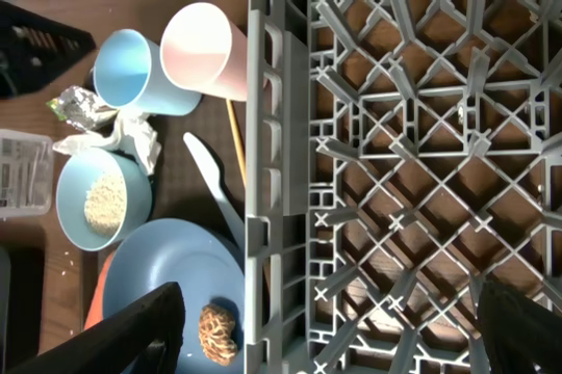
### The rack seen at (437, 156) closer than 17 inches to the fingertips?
yes

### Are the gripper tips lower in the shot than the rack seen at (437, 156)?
yes

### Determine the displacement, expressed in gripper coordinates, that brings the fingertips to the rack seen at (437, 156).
right 3.6 inches / down 1.1 inches / forward 8.1 inches

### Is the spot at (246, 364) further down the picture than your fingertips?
yes

